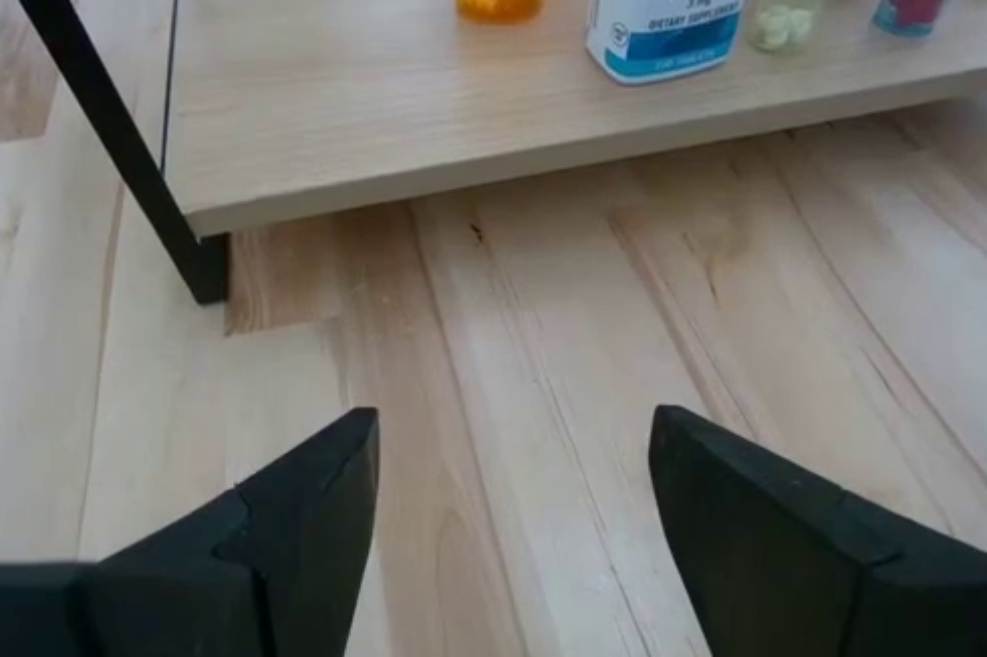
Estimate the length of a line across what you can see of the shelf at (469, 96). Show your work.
Actual span ≈ 30.7 cm
Edge pixels: (174, 96), (963, 96)
Span in the image = 963 - 174 = 789 px
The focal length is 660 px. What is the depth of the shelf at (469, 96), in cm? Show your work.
Distance from the camera = focal length · actual span / span in the image = 660 · 30.7 / 789 = 25.7 cm
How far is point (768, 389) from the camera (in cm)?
22.0
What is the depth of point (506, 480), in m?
0.205
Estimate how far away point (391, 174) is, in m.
0.224
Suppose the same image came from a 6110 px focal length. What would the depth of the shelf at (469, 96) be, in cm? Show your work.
Distance from the camera = focal length · actual span / span in the image = 6110 · 30.7 / 789 = 237.7 cm
